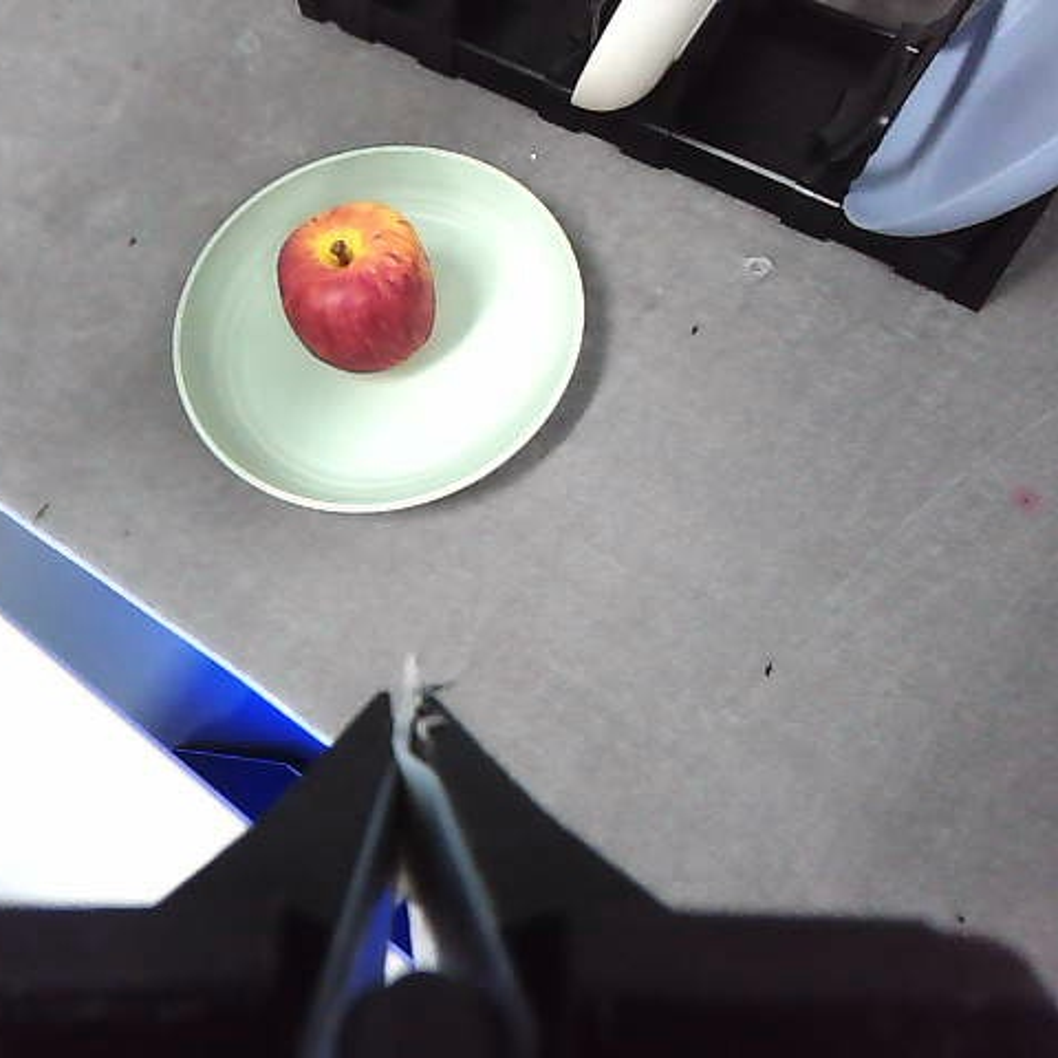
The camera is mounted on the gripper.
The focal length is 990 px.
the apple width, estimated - 0.068 m.
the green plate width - 0.197 m.
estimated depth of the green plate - 0.475 m.
